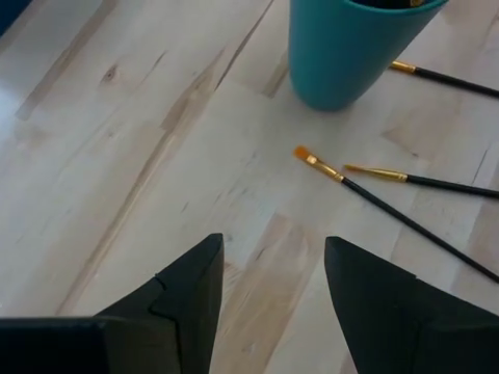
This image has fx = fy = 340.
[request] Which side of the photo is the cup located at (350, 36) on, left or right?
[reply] right
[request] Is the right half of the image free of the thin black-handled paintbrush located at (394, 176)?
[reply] no
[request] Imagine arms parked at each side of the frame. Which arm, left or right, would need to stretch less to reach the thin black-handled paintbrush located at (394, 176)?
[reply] right
